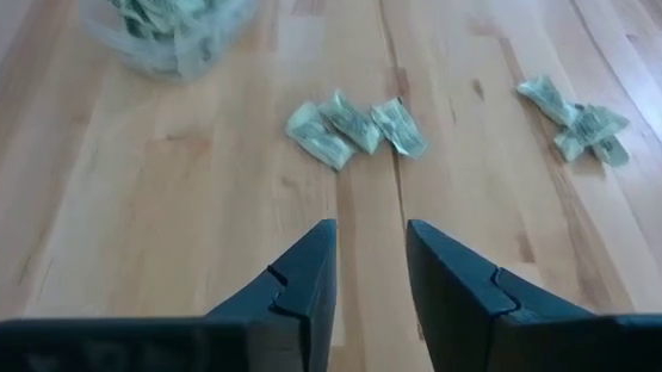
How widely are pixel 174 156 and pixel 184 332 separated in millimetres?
259

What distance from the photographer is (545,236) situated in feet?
0.865

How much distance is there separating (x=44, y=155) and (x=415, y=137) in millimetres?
260

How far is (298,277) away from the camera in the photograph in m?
0.073

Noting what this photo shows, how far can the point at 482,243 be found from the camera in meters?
0.258

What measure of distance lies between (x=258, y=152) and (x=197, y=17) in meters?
0.108

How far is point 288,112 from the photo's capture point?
300 millimetres

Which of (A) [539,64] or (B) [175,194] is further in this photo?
(A) [539,64]

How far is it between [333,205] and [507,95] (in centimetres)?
18.5

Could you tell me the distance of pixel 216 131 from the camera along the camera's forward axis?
0.941 feet

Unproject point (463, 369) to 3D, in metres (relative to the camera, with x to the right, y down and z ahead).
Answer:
(0.025, 0.035, 0.075)

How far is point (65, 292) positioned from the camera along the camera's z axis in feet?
0.743

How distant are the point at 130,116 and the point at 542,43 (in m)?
0.368

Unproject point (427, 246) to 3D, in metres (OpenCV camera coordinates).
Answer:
(0.023, 0.014, 0.091)

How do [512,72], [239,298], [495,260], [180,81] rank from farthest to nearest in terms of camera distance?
[512,72]
[180,81]
[495,260]
[239,298]

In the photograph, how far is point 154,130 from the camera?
284 millimetres

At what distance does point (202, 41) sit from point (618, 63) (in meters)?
0.376

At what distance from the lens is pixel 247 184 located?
26.8 centimetres

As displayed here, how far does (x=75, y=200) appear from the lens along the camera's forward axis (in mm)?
254

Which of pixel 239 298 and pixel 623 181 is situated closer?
pixel 239 298

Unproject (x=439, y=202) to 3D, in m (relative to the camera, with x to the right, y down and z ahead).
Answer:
(0.076, 0.011, 0.271)

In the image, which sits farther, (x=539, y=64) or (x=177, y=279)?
(x=539, y=64)

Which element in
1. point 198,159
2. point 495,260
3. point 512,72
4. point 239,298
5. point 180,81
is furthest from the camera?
point 512,72
